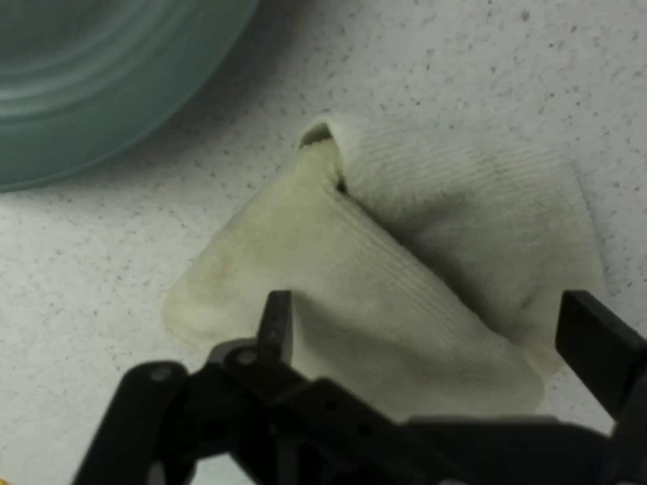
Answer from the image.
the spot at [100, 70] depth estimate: 164 mm.
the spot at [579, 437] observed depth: 87 mm.
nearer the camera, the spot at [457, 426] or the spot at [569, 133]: The spot at [457, 426].
